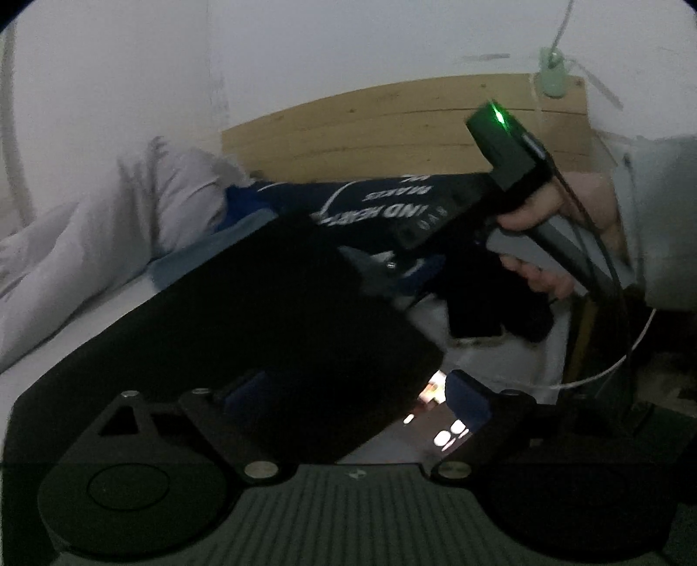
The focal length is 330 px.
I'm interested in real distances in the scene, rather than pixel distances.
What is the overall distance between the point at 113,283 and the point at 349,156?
797mm

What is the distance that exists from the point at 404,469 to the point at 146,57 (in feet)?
5.026

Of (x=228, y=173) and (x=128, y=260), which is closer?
(x=128, y=260)

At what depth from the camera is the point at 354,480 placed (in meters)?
0.058

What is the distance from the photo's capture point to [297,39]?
929mm

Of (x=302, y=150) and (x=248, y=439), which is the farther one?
(x=302, y=150)

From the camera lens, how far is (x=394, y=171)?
36.44 inches

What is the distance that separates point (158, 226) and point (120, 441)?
2.713 ft

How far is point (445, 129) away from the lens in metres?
0.769

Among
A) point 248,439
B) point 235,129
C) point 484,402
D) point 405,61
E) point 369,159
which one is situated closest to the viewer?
point 248,439

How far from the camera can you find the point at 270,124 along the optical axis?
1167mm

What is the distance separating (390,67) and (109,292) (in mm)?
972

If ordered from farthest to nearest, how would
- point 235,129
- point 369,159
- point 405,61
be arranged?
point 235,129 → point 369,159 → point 405,61

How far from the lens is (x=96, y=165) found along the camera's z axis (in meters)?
0.839

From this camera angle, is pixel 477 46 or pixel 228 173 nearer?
pixel 477 46

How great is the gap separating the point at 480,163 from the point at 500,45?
1.133 feet

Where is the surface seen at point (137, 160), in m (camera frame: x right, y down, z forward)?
(-0.564, -0.354, 0.633)

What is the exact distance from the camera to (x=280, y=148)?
3.881 feet

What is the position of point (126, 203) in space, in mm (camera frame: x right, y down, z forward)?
(-545, -225, 599)

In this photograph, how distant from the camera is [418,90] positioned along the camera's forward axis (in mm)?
759

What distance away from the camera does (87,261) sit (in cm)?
50.9

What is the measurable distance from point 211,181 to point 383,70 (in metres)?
0.600

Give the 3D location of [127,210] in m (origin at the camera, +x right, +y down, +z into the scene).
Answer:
(-0.542, -0.210, 0.601)
